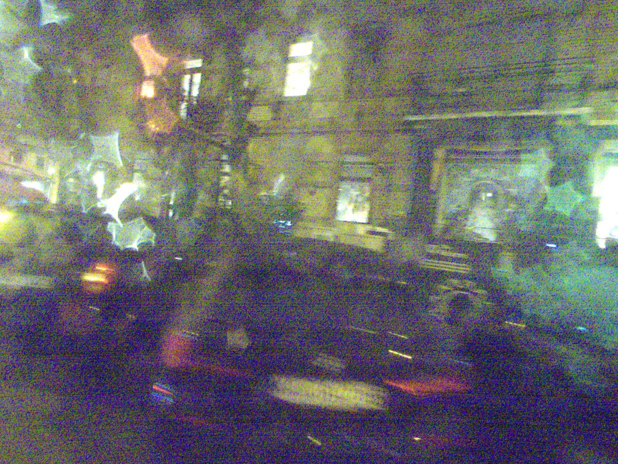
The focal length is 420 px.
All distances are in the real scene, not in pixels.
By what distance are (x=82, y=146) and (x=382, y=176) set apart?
9679 millimetres

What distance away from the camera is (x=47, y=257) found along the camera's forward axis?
3767 mm

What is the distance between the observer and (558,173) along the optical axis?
9.76 meters

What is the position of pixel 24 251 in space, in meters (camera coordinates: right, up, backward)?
(-2.64, -0.17, -3.82)

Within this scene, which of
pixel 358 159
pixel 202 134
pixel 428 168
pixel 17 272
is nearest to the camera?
pixel 17 272

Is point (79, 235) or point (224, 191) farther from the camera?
point (224, 191)

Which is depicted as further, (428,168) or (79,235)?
(428,168)

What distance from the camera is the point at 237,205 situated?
34.8 ft

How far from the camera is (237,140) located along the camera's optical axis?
10.4m

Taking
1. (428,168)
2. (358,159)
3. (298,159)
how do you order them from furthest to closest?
(298,159), (358,159), (428,168)

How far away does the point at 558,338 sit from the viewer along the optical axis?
116 inches

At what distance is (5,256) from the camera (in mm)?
3796

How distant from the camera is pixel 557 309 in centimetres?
327

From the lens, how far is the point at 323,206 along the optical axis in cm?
1277

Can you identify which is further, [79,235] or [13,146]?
[13,146]

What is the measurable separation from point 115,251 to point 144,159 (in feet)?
46.4

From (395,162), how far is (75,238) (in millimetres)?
9257

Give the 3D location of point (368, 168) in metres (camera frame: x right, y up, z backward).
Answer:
(1.77, 1.83, -12.86)

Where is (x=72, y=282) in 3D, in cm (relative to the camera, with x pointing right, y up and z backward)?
(-214, -44, -375)

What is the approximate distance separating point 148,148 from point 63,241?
1367cm

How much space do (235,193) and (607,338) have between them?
797cm

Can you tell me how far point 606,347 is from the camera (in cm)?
257

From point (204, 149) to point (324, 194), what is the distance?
5144 millimetres
